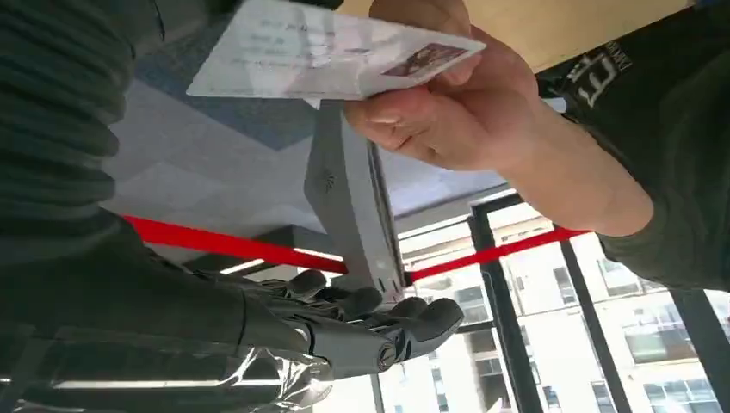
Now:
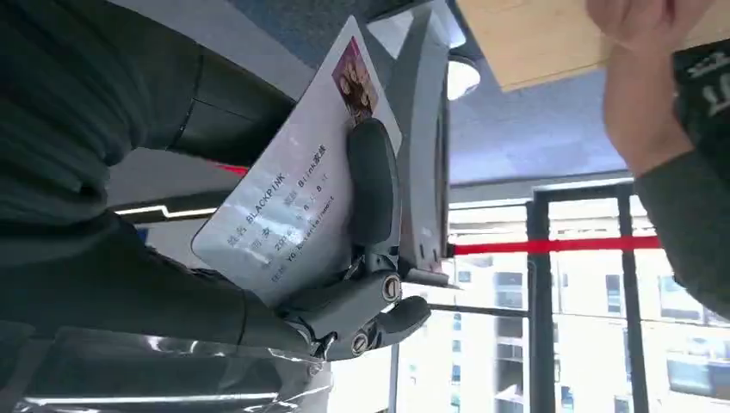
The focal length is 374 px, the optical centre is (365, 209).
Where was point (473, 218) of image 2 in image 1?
[423, 244]
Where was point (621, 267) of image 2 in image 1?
[563, 258]
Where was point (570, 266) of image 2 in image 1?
[520, 268]
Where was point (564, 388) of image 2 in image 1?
[546, 388]
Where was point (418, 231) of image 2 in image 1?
[374, 266]
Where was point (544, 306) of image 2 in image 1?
[508, 313]
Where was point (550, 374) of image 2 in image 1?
[530, 379]
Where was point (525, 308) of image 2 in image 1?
[490, 318]
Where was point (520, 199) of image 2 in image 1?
[460, 216]
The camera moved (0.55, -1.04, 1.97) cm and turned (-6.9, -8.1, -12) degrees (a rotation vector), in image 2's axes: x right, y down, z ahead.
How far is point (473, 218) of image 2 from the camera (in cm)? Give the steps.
Match in image 1: (423, 244)
Lens distortion: small
Without the rotation = (423, 244) rotated by (6.9, 8.1, 12) degrees = (474, 217)
Parallax in x = 474 - 473 = 1 px, too small to triangulate
Depth by eye ≈ 347.4 cm
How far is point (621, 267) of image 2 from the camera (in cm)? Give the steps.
Match in image 1: (563, 258)
Lens distortion: small
Without the rotation = (563, 258) rotated by (6.9, 8.1, 12) degrees = (621, 264)
Parallax in y = 264 - 267 = -3 px, too small to triangulate
Depth by eye ≈ 280.7 cm
